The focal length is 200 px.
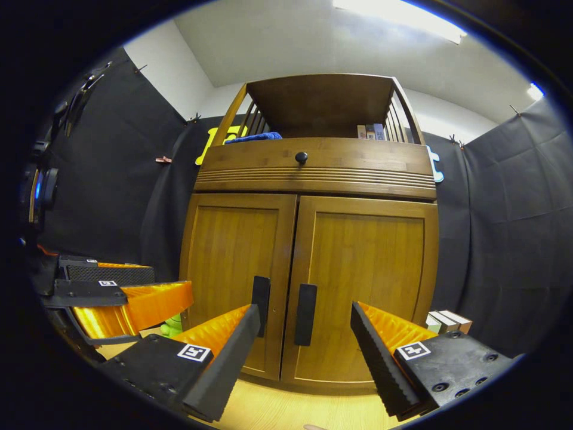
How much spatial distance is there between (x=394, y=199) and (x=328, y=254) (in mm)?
181

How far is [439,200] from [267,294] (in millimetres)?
1018

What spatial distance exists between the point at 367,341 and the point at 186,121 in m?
1.531

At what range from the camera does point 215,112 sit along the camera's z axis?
61.86 inches

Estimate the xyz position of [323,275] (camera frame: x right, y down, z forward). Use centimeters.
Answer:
(6.7, 12.6, 32.9)

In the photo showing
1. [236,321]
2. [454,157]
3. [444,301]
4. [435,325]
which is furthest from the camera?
[454,157]

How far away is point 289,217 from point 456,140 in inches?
54.64

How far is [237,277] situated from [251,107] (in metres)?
0.773

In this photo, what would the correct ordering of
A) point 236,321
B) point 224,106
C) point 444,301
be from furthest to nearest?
point 224,106 → point 444,301 → point 236,321

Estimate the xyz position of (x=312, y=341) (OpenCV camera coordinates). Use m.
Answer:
(0.045, 0.287, 0.300)

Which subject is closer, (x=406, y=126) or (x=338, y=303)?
(x=338, y=303)

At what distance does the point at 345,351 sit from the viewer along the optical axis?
0.904ft

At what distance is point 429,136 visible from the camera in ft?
2.930

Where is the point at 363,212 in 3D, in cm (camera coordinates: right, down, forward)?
(14.2, -0.6, 33.3)

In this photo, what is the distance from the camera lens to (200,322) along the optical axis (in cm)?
37.1

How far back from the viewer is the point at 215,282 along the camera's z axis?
1.257 ft

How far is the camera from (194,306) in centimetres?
38.3

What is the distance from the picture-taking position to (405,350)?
0.178 ft

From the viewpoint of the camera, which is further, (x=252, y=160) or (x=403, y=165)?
(x=252, y=160)

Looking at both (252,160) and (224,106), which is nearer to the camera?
(252,160)

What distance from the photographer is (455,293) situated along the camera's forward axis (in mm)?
652

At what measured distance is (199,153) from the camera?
1009 mm

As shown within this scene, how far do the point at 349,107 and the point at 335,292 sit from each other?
0.788 meters
